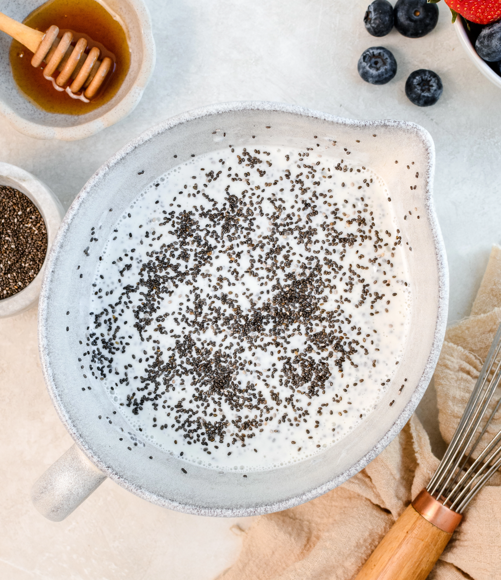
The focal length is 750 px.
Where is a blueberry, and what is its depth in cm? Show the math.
Location: (423, 87)
Edges: (414, 71), (433, 104)
Size in pixels = √((433 - 414)² + (104 - 71)²) = 38 px
True size ≈ 1.5 cm
Depth = focal length · true size / size in pixels = 750 · 1.5 / 38 = 29.6 cm
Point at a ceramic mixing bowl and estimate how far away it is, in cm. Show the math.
Location: (76, 290)
Edges: (50, 517), (403, 122)
Size in pixels = √((403 - 50)² + (517 - 122)²) = 530 px
True size ≈ 19.3 cm
Depth = focal length · true size / size in pixels = 750 · 19.3 / 530 = 27.3 cm
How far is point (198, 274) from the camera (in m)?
0.293
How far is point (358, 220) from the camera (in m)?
0.291
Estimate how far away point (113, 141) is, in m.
0.300
